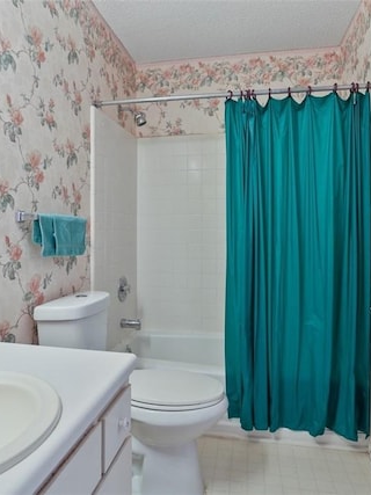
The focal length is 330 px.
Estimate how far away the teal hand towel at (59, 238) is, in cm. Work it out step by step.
Edges: (31, 234), (86, 234)
True size ≈ 23.7 cm
Size in the image = 86 - 31 = 55 px
Distance from the camera = focal length * true size / size in the image = 330 * 23.7 / 55 = 142.2 cm
